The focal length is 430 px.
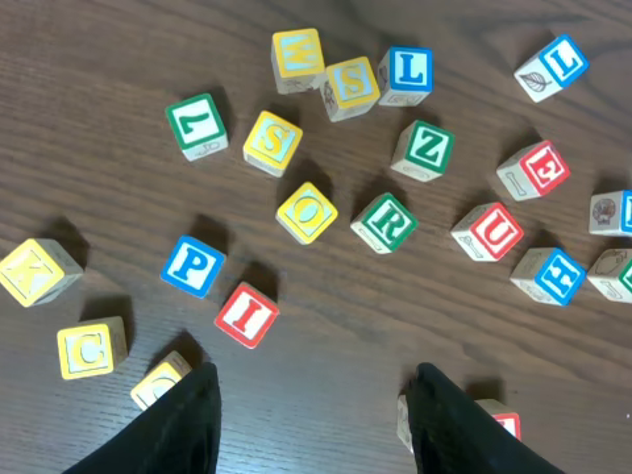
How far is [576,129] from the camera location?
1.108ft

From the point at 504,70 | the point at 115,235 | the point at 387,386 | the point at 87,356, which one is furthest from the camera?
the point at 504,70

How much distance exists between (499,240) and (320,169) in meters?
0.13

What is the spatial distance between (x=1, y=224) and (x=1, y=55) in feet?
0.37

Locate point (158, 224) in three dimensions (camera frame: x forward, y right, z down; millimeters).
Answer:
(289, -107, -8)

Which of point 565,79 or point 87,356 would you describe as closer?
point 87,356

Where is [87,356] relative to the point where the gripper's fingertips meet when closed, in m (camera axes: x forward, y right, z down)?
(0.156, -0.134, 0.037)

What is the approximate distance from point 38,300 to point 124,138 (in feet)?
0.38

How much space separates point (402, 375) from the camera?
0.31m

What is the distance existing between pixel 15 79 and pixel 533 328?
0.41 meters

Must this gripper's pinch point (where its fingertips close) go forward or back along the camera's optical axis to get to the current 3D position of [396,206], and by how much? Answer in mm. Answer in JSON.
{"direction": "forward", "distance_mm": 188}

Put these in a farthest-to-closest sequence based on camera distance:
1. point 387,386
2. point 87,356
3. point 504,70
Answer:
point 504,70 → point 387,386 → point 87,356

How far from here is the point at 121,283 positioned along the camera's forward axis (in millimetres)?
284

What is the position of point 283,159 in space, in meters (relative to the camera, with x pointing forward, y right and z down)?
(0.273, -0.021, -0.049)

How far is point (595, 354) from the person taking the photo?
331 millimetres

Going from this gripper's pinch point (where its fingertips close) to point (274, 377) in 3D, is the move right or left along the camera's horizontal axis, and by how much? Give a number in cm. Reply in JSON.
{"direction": "left", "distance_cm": 2.7}

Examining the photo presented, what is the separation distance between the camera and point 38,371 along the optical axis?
274 mm

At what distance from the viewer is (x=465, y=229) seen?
29.7cm

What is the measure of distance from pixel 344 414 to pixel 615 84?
0.34 metres

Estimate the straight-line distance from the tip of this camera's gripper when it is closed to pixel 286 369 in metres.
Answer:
0.21

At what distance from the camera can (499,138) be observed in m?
0.33

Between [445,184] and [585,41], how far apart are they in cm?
17.0

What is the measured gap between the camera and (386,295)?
310mm

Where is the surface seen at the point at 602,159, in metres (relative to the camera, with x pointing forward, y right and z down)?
(0.340, 0.228, -0.061)

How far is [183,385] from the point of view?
0.08 m

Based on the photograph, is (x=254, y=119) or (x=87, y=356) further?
(x=254, y=119)

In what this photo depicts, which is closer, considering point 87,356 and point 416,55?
point 87,356
